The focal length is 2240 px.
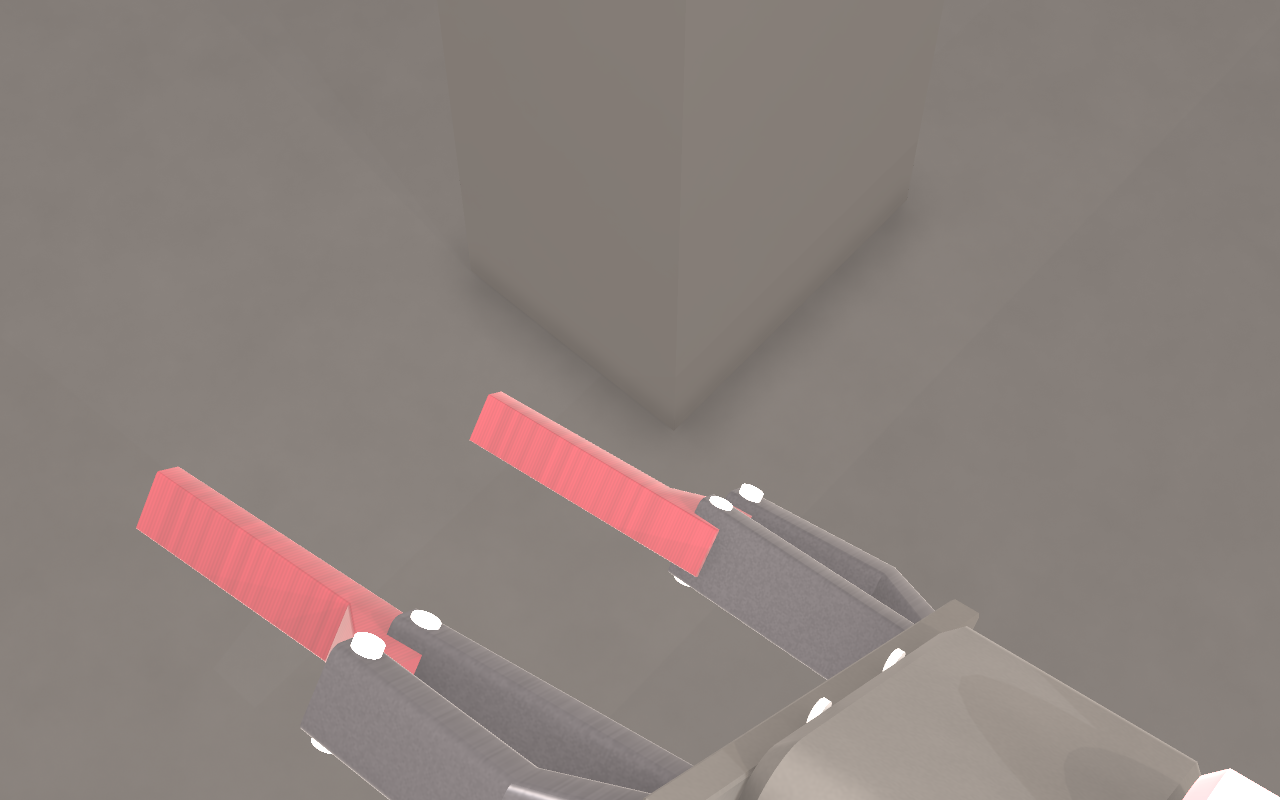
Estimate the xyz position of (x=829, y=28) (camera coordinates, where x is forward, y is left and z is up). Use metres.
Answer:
(1.348, -0.114, 0.223)

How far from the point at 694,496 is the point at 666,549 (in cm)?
1.3

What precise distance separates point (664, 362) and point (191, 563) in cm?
118.6

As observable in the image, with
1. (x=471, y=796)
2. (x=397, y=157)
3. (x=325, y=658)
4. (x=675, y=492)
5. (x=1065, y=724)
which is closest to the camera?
(x=471, y=796)

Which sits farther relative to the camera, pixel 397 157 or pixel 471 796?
pixel 397 157

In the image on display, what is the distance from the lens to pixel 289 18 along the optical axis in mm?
1770

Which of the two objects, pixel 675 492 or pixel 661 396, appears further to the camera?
pixel 661 396

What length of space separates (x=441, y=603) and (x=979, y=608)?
36.7cm

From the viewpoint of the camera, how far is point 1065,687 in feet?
1.23

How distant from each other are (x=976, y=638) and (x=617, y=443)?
1.21m

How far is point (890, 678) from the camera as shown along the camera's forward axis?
1.137 feet

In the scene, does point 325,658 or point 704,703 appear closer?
point 325,658

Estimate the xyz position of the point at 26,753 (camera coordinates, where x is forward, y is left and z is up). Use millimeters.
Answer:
(1479, 405, -233)

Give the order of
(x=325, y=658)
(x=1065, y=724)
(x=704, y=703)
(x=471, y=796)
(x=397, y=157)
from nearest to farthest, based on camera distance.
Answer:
(x=471, y=796)
(x=325, y=658)
(x=1065, y=724)
(x=704, y=703)
(x=397, y=157)

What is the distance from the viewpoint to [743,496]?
426mm

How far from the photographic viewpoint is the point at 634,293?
1.47 meters

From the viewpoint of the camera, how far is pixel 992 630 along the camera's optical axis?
59.89 inches

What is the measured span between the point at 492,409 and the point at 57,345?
1265 mm

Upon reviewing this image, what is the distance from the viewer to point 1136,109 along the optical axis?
1.73m

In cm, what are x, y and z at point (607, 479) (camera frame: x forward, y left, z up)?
(41.8, 0.6, -1.5)

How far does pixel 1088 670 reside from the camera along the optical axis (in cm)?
150.7

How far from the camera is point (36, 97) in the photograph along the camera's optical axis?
1734mm
